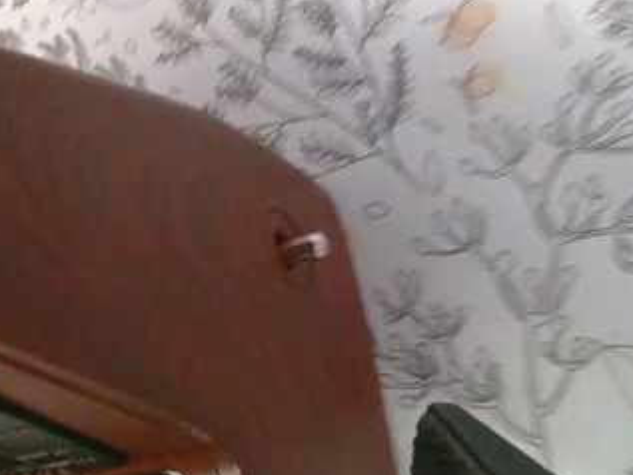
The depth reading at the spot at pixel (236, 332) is 16 cm.
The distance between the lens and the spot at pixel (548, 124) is 22 cm.
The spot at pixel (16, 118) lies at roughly 13 cm from the camera.
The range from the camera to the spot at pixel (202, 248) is 16 cm.
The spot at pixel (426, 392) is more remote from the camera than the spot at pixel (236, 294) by 4 cm.
